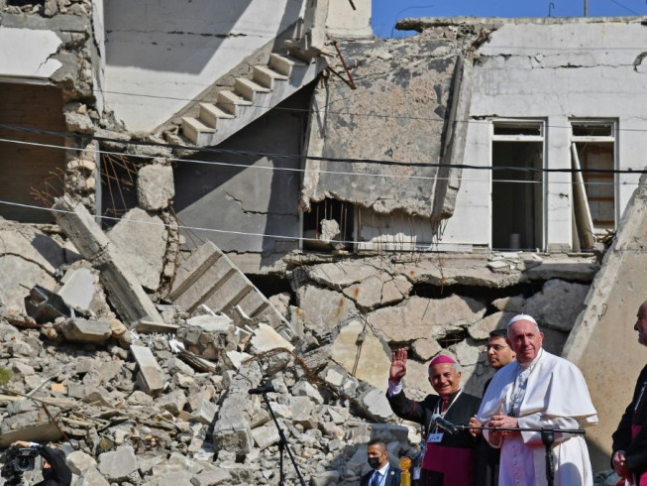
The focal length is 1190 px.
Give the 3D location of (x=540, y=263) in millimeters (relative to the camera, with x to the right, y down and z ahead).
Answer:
(2955, 277, 16176)

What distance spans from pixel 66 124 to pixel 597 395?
7.62 m

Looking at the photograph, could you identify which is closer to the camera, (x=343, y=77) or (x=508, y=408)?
(x=508, y=408)

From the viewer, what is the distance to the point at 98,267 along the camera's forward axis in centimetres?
1489

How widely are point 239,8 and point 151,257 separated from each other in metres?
4.07

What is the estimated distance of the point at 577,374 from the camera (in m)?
6.79

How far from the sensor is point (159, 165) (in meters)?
16.3

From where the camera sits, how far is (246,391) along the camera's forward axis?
41.2 feet

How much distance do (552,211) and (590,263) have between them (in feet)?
3.44

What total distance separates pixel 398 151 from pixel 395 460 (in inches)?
231

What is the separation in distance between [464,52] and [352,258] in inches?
132

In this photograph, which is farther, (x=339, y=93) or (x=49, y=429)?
(x=339, y=93)

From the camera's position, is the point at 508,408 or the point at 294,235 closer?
the point at 508,408

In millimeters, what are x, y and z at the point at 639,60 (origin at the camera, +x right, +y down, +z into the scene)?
(4557, -2636, 17113)

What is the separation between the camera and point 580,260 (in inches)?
643

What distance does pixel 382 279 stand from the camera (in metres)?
16.0

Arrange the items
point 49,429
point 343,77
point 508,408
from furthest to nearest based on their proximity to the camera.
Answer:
point 343,77 → point 49,429 → point 508,408

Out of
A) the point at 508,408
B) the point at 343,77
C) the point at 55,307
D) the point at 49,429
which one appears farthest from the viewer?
the point at 343,77

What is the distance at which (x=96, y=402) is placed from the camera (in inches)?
483

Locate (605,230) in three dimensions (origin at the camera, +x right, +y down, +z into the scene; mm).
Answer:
(3993, -175, 16791)

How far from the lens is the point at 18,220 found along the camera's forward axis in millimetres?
16541

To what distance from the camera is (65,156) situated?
16.1 metres

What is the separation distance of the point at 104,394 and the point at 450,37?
7.60 metres
